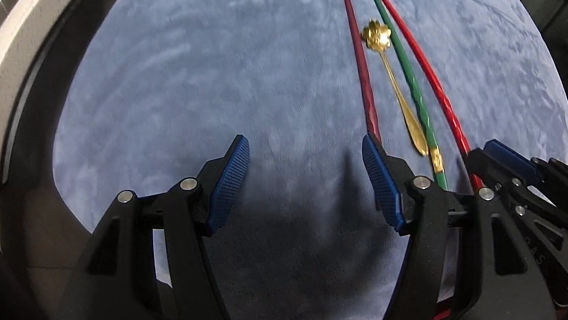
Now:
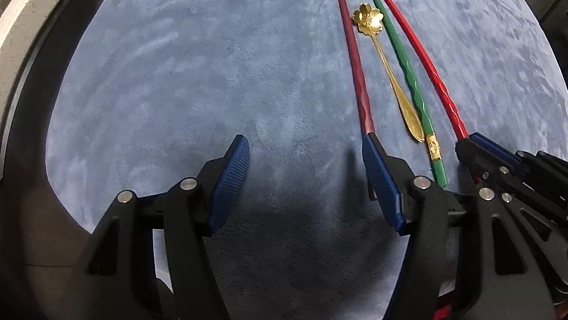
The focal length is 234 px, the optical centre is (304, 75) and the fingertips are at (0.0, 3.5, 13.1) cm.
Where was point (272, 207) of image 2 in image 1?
[284, 217]
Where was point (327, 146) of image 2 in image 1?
[337, 160]
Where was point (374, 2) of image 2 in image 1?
[382, 17]
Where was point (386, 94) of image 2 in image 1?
[392, 109]
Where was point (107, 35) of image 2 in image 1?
[116, 43]
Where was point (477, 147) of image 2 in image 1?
[489, 158]
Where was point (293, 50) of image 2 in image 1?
[304, 66]
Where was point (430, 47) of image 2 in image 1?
[435, 62]
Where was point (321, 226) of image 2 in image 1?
[330, 234]
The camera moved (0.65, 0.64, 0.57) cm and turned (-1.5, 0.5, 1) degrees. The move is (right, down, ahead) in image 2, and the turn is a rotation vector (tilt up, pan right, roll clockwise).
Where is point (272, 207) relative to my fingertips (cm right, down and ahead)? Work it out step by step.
In image 1: (284, 217)
Lens distortion: noticeable, but triangulation still works here
Corrected for the turn = (284, 217) rotated by (1.5, -0.5, -1) degrees = (285, 209)
Disparity in x = 285 − 272 = 13 px
Pixels from centre = 285 − 304 = -19 px
Depth = (focal length × move right − pixels from centre × move ahead) / disparity = (234 × 0.65 − (-19) × 0.57) / 13 = (152.1 − (-10.83)) / 13 = 162.93 / 13 = 12.5 cm
Right of the camera ≈ -1.9 cm
Down from the camera ≈ 8.0 cm
From the fingertips = (right, down, depth) − fingertips = (-1.9, 8.0, 12.5) − (0.0, 3.5, 13.1) = (-1.9, 4.5, -0.6) cm
Between the fingers? no
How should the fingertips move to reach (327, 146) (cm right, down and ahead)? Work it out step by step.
In image 1: (337, 160)
Lens distortion: small
Corrected for the turn = (337, 160) rotated by (1.5, -0.5, -1) degrees = (336, 152)
Disparity in x = 336 − 327 = 9 px, too small to triangulate
Depth by eye ≈ 14.0 cm
Right of the camera ≈ 1.4 cm
Down from the camera ≈ 4.4 cm
From the fingertips = (right, down, depth) − fingertips = (1.4, 4.4, 14.0) − (0.0, 3.5, 13.1) = (1.4, 0.9, 0.9) cm
Between the fingers? maybe
